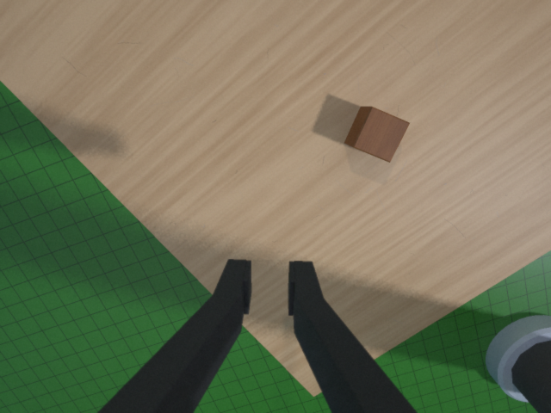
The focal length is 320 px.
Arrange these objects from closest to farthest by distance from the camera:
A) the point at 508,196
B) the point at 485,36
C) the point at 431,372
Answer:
the point at 485,36
the point at 508,196
the point at 431,372

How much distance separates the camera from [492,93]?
0.251 m

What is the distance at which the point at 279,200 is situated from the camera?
0.276 m

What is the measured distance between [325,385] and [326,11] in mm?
240

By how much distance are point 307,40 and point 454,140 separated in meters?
0.143

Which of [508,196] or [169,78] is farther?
[508,196]

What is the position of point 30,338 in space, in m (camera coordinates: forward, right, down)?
(0.316, -0.241, 0.130)

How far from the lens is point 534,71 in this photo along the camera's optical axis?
247mm

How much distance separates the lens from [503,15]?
9.27 inches

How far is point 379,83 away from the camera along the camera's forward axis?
249mm

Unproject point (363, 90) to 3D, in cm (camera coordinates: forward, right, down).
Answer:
(25.0, 6.9, -9.0)

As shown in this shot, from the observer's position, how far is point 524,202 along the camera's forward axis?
278 mm

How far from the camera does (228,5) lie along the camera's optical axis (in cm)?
23.2

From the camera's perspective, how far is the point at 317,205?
0.277m

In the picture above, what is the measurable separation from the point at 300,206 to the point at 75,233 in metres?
0.200

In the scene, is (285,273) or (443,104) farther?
(285,273)

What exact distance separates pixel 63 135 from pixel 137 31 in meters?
0.102
